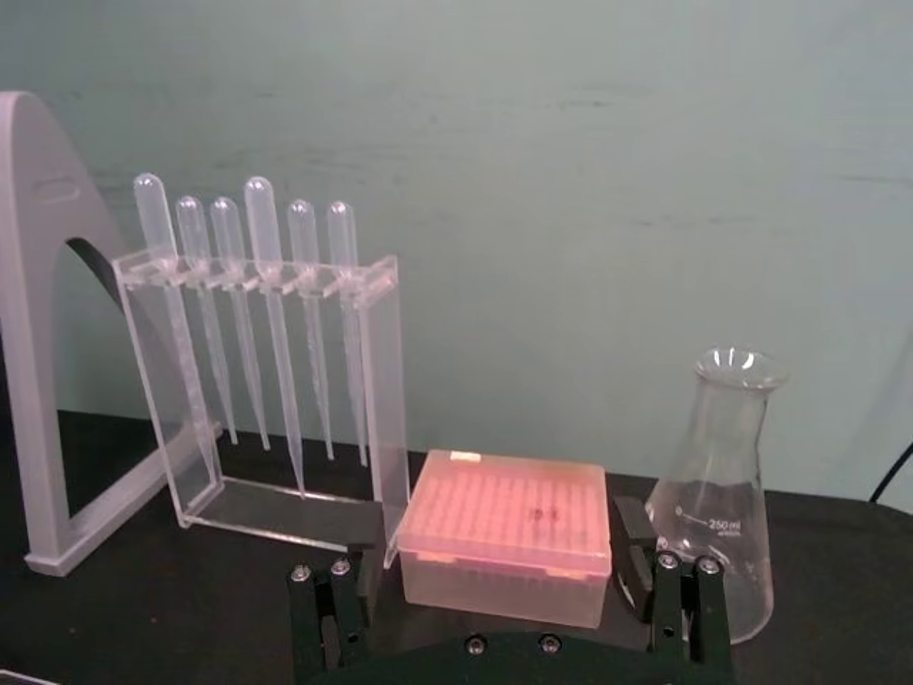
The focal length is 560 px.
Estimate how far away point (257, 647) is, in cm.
30.1
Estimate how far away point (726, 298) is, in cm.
65.6
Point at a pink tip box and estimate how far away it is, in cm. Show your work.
Location: (509, 535)
Opposite edges: (495, 615), (517, 456)
Apparent size = sqrt((517 - 495)^2 + (615 - 456)^2) = 161 px
Real size ≈ 9.6 cm
Depth = focal length * real size / apparent size = 560 * 9.6 / 161 = 33.4 cm
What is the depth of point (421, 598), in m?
0.324
